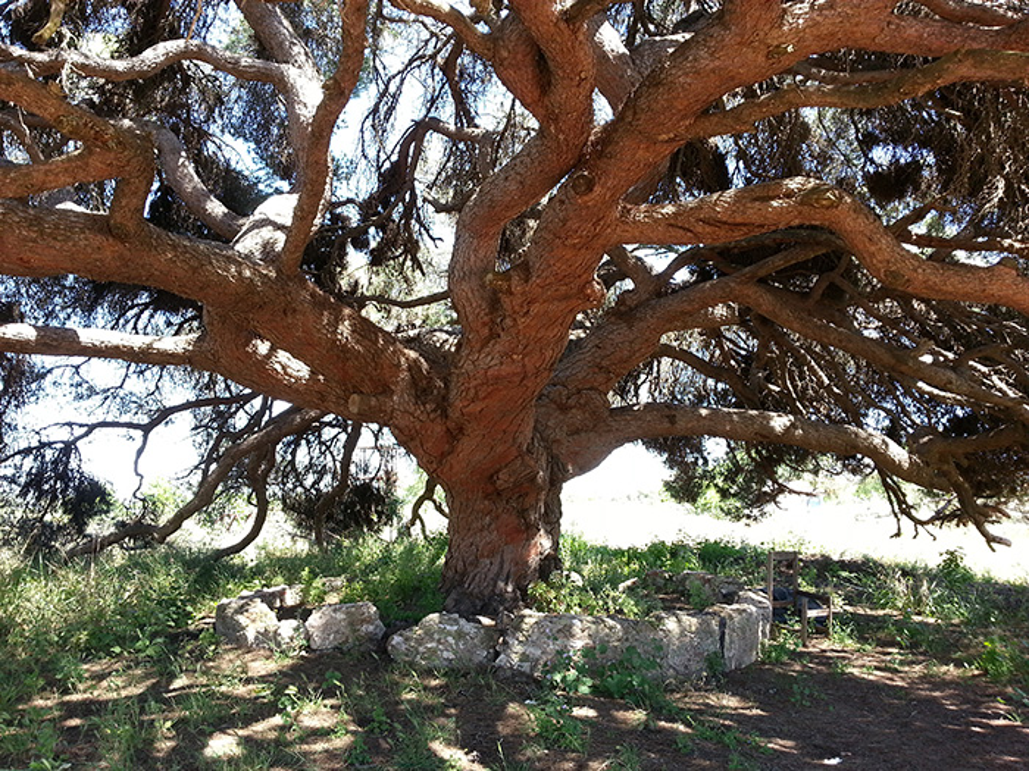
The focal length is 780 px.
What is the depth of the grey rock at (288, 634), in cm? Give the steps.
Endpoints: (290, 618), (290, 651)
True size ≈ 22.1 cm
Apparent size = 651 − 618 = 33 px
Distance from the camera = focal length × true size / apparent size = 780 × 22.1 / 33 = 522.4 cm
